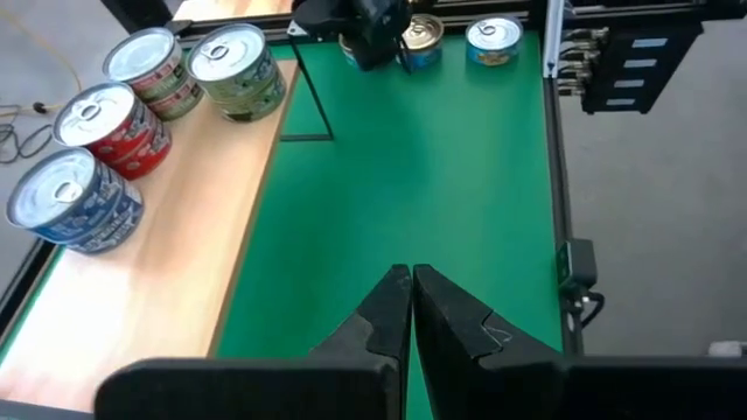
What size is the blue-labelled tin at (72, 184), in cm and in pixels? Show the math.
Actual size ≈ 7.9 cm
Edges: (40, 234), (91, 157)
Size in pixels = √((91 - 40)² + (234 - 157)²) = 92 px
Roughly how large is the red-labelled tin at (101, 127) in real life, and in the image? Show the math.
Actual size ≈ 6.8 cm
Edges: (82, 145), (135, 97)
Size in pixels = √((135 - 82)² + (145 - 97)²) = 72 px
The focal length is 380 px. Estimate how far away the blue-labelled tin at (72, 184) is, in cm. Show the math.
Depth = focal length · actual size / size in pixels = 380 · 7.9 / 92 = 32.6 cm
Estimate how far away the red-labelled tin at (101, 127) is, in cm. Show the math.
Depth = focal length · actual size / size in pixels = 380 · 6.8 / 72 = 35.9 cm
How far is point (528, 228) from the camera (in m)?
0.455
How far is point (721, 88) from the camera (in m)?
1.424
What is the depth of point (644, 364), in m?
0.035
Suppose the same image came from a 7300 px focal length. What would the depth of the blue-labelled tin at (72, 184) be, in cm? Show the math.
Depth = focal length · actual size / size in pixels = 7300 · 7.9 / 92 = 626.8 cm
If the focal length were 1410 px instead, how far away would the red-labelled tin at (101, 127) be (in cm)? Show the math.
Depth = focal length · actual size / size in pixels = 1410 · 6.8 / 72 = 133.2 cm
